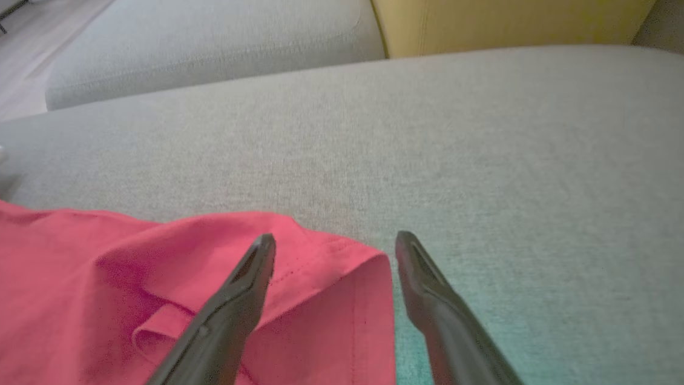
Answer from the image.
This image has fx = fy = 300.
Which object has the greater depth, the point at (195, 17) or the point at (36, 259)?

The point at (195, 17).

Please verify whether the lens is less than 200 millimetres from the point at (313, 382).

Yep.

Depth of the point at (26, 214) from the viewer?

172 millimetres.

